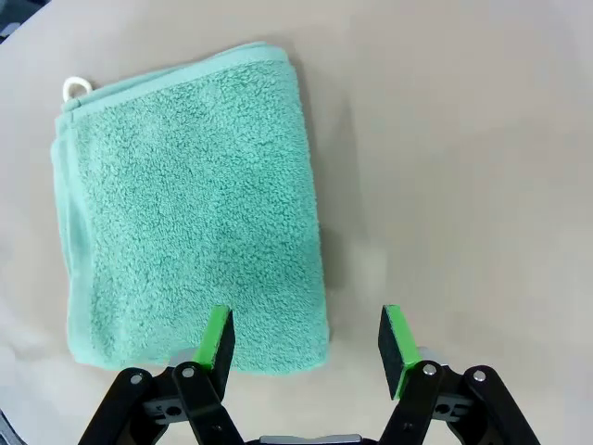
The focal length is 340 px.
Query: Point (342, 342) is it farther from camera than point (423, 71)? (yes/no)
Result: yes
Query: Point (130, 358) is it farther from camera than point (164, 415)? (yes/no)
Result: yes
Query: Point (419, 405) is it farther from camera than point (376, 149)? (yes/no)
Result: no
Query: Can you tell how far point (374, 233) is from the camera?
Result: 17.4 centimeters
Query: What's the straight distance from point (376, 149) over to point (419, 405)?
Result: 12.1 centimeters
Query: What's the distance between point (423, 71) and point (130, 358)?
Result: 23.9 centimeters
